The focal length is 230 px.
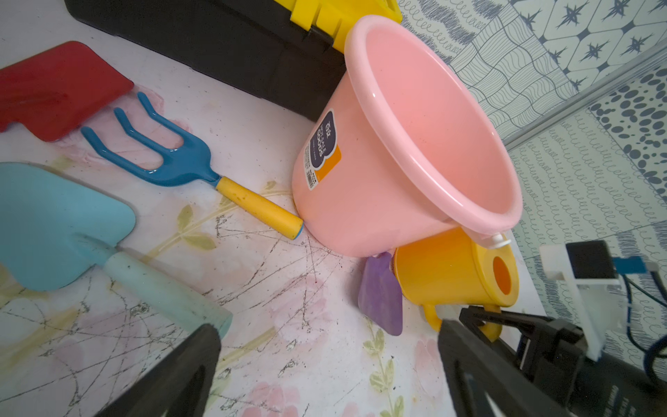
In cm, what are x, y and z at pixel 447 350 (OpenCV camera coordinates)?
(4.6, 5.4, 9.1)

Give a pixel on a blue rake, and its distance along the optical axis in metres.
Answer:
[173, 162], 0.242 metres

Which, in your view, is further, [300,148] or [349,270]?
[300,148]

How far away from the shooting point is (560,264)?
8.57 inches

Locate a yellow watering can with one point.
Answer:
[454, 274]

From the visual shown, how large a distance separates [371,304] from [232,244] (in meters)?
0.180

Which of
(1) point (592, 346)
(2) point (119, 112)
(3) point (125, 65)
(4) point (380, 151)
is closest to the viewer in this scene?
(4) point (380, 151)

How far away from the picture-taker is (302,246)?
286mm

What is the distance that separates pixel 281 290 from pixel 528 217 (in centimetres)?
79.4

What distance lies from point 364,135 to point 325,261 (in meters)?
0.172

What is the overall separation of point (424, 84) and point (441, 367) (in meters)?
0.352

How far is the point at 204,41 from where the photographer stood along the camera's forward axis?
0.278 meters

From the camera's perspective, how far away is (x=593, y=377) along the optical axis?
0.187m

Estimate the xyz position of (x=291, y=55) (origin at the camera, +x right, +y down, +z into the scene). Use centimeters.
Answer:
(-4.7, -17.4, 29.4)

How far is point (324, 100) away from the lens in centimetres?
35.8

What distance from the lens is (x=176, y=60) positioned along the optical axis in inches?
11.76

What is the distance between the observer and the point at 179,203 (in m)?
0.235

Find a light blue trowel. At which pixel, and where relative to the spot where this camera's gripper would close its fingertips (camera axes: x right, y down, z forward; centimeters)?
[61, 224], offset (-20.9, -3.5, 8.6)

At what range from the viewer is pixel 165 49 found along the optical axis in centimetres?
28.6

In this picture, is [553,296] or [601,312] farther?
[553,296]

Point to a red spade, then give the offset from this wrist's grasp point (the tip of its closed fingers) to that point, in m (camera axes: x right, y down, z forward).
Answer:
(58, 90), offset (-0.246, -0.146, 0.116)
